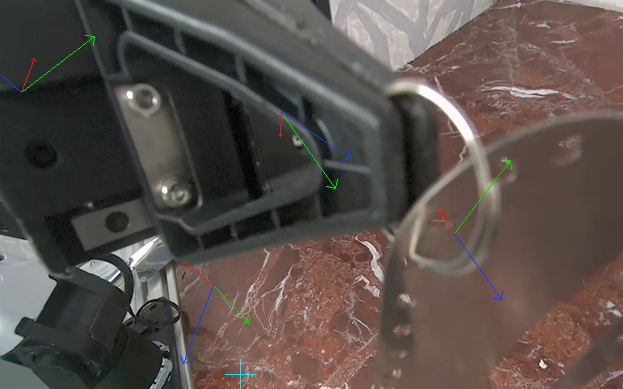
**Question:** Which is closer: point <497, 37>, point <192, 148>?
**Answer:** Point <192, 148>

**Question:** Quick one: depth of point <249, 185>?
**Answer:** 4.2 inches

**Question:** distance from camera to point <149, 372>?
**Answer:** 16.4 inches

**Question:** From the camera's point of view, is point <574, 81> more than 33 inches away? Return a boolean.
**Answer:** False

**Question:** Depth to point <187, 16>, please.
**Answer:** 2.9 inches

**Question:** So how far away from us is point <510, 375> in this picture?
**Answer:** 11.1 inches

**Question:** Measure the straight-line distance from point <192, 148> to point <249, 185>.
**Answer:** 0.6 inches

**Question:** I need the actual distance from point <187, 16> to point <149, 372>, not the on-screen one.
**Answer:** 16.7 inches

